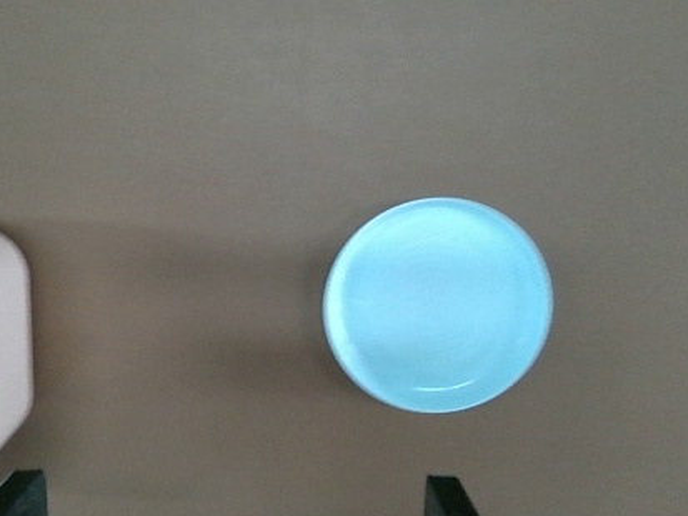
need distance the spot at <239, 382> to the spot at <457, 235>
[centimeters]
Close to 23 centimetres.
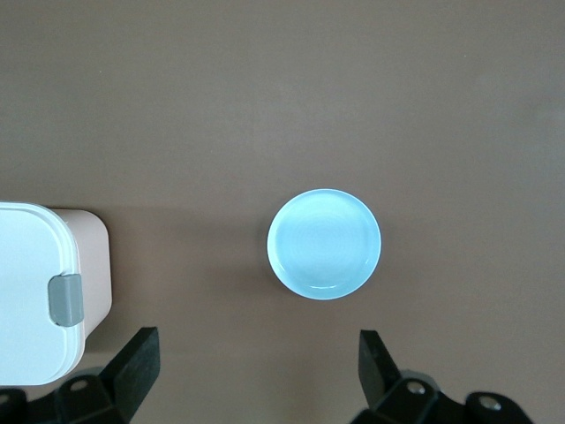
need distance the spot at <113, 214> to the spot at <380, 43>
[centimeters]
Close to 51 centimetres.
